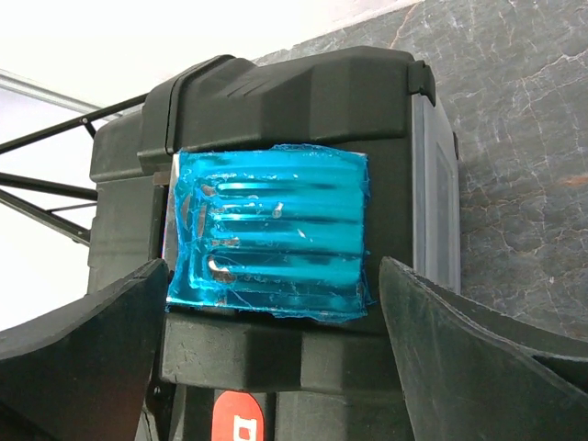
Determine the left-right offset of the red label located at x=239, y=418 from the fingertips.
1.4 cm left
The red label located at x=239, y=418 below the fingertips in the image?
yes
